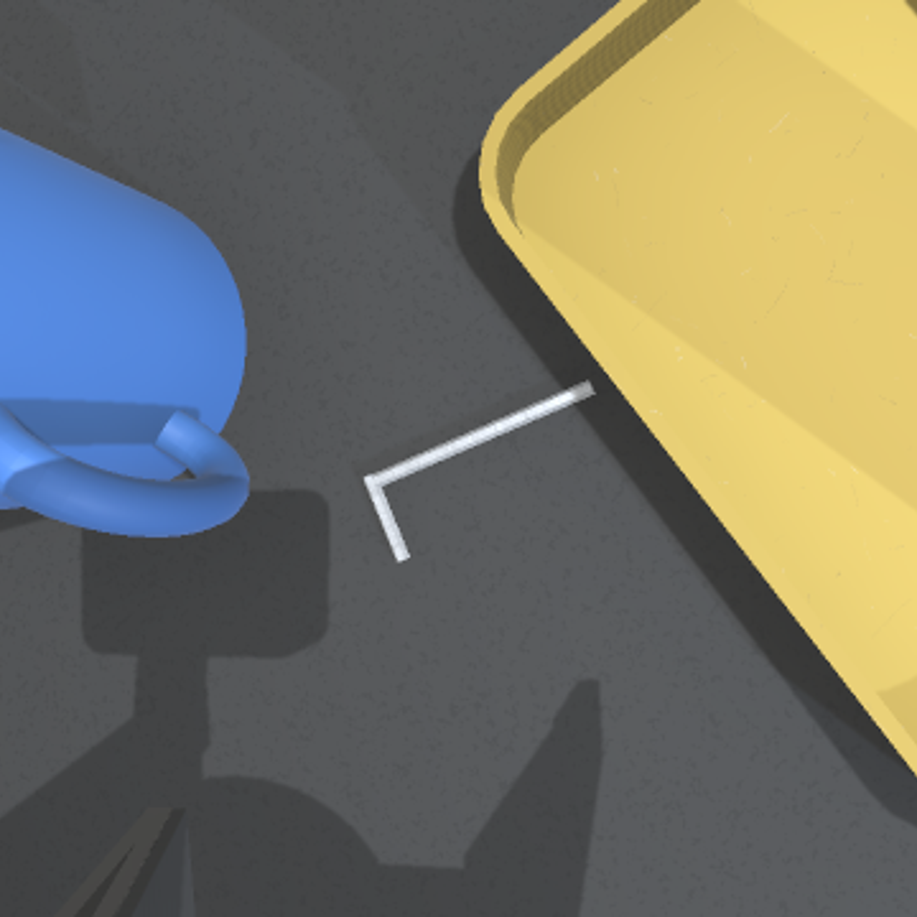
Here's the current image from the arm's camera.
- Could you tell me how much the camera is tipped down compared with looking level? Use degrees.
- 77 deg.
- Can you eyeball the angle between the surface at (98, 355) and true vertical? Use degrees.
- 0 deg.
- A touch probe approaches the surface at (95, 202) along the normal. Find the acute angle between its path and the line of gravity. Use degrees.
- 89 deg.
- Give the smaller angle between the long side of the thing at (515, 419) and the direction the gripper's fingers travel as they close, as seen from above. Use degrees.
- 23 deg.
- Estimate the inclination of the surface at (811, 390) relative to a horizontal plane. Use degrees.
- 0 deg.
